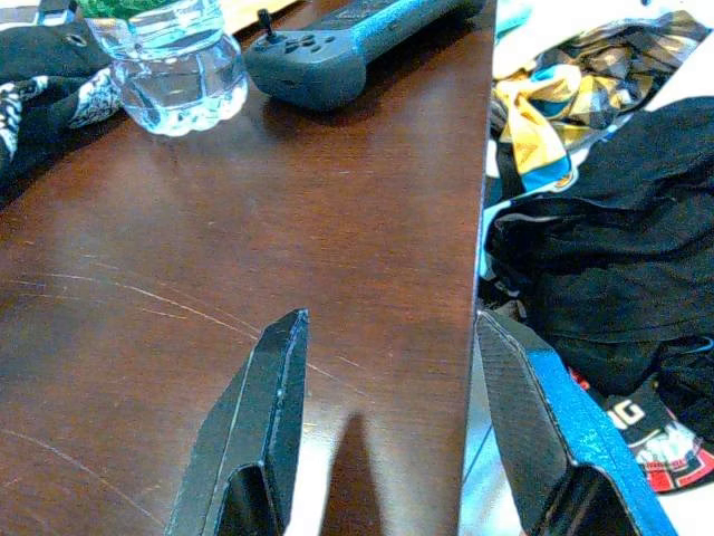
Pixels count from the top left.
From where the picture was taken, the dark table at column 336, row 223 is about 19.9 cm away.
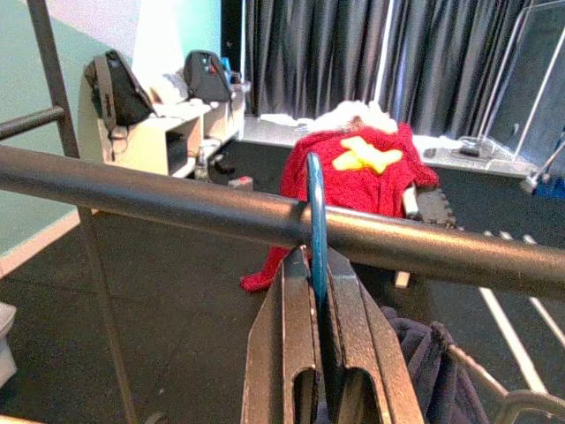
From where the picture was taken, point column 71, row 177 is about 13.6 cm away.
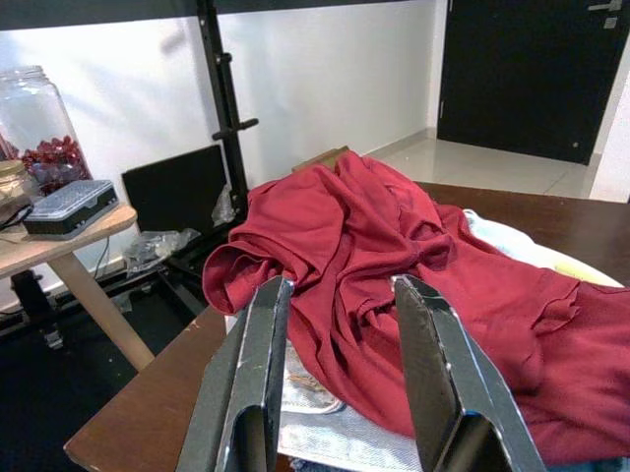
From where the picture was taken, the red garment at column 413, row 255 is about 27.8 cm away.
